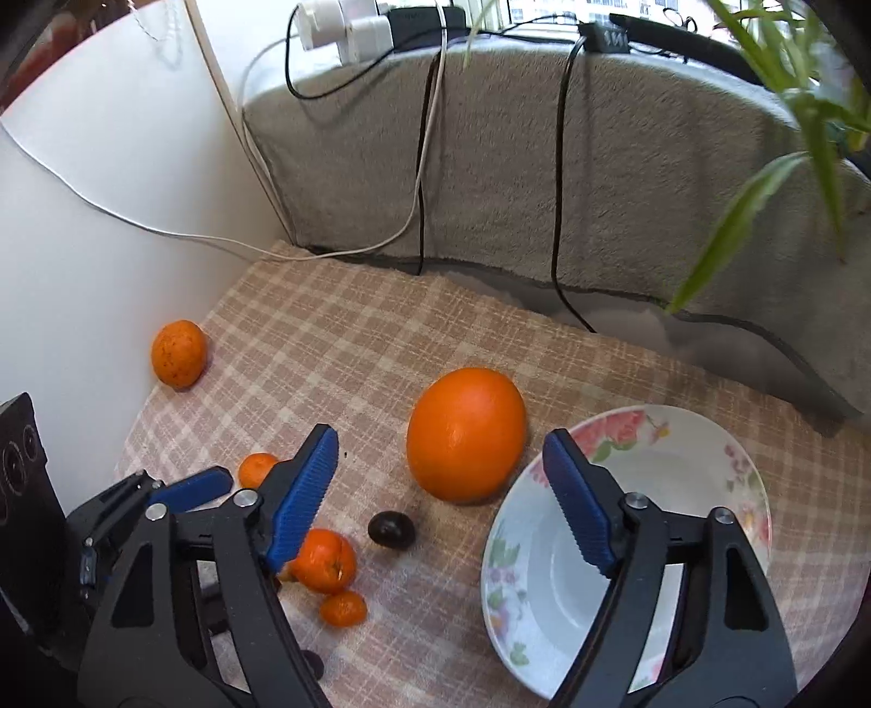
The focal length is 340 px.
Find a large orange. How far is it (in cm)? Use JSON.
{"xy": [467, 426], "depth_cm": 15.8}
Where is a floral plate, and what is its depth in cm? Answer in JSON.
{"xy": [543, 596], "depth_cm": 13.4}
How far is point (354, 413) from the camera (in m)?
0.238
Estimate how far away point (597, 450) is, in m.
0.167
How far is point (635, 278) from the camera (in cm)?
20.7
